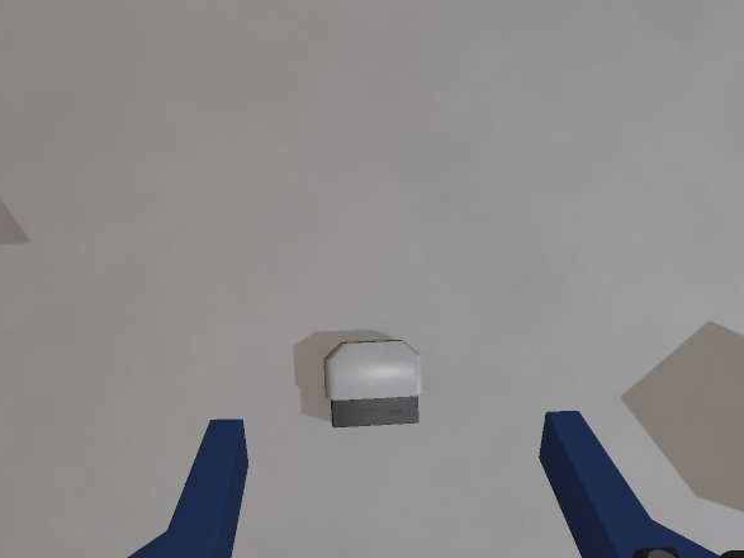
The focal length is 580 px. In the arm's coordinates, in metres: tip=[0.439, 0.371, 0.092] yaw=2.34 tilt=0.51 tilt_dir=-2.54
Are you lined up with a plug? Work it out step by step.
Plug: at (373, 383)
Going straight down, the gripper lands at: (350, 377)
Error right in the picture ~ 0.009 m
Error up in the picture ~ -0.003 m
Picture right, in the arm's axes = (cos(yaw), sin(yaw)) = (cos(2.34), sin(2.34)) = (-0.696, 0.718)
Picture up, in the arm's axes = (-sin(yaw), cos(yaw)) = (-0.718, -0.696)
Move = error right * picture right + error up * picture up = 0.009 * (-0.696, 0.718) + (-0.003) * (-0.718, -0.696) = (-0.004, 0.009) m
New position = tip + move = (0.439, 0.371) + (-0.004, 0.009) = (0.435, 0.380) m
Length of the move = sqrt((-0.004)**2 + 0.009**2) = 0.010 m
Lined up (within 0.02 m)? 0.010 < 0.02, so yes
